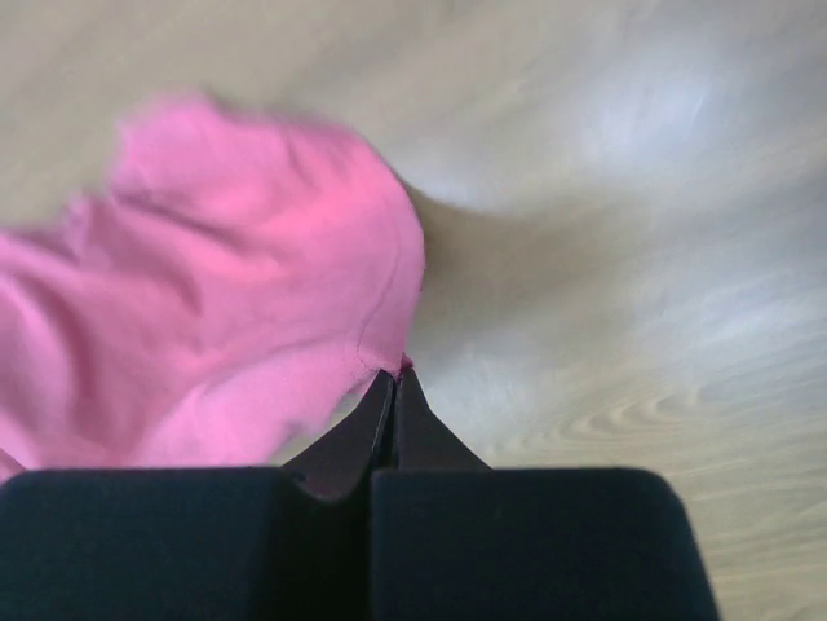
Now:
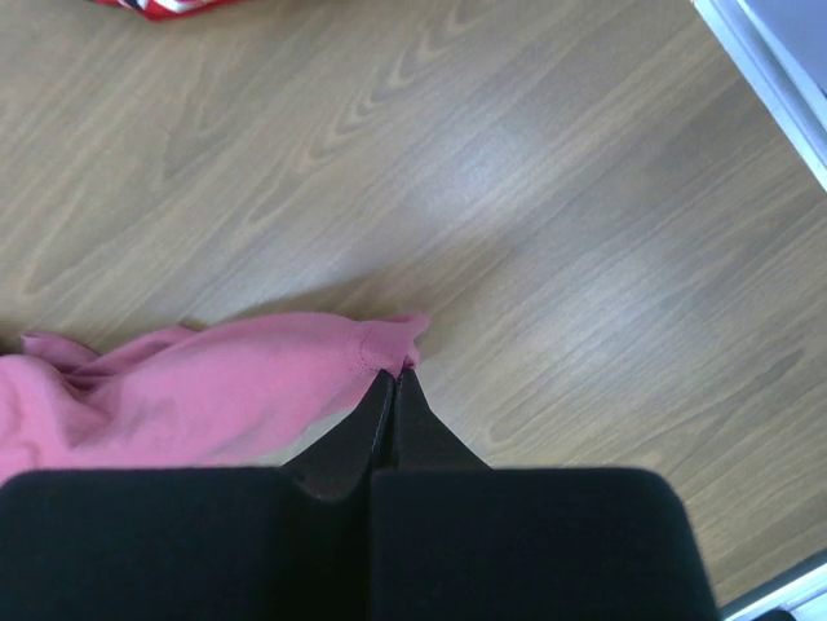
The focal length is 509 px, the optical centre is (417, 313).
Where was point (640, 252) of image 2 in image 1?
out of view
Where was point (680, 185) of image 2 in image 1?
out of view
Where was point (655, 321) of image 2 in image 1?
out of view
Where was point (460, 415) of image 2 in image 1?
[667, 360]
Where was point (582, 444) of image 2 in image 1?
[794, 433]
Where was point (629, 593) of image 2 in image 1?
on the gripper
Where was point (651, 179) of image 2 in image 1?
out of view
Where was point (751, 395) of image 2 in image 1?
out of view
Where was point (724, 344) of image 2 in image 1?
out of view
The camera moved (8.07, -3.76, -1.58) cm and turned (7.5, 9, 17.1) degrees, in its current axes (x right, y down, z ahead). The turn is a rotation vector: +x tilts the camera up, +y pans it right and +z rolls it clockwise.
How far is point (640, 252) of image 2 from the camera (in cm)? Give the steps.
Same point in image 1: out of view, so can't triangulate
Depth by eye ≈ 30.8 cm
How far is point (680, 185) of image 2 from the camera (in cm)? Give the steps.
Same point in image 1: out of view, so can't triangulate
Depth by eye ≈ 29.9 cm
